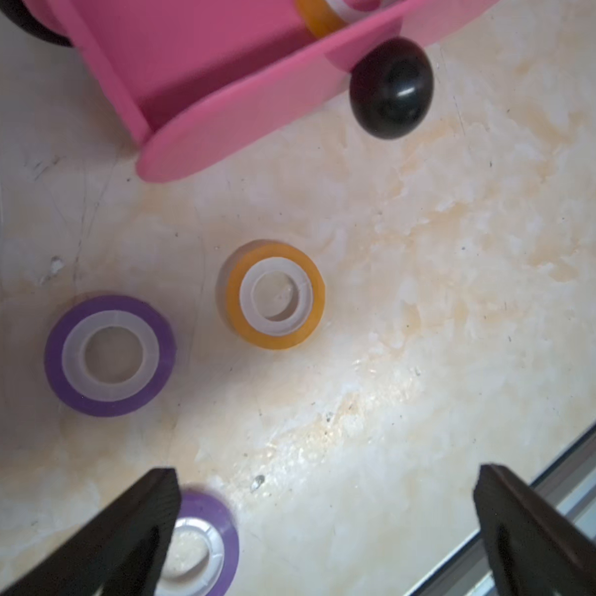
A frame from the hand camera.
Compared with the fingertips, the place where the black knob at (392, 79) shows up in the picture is higher.
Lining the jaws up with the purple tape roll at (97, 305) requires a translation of 11 centimetres to the left and 1 centimetre up.
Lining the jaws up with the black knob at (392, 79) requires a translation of 2 centimetres to the right and 10 centimetres up.
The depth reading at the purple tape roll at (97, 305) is 16 centimetres.
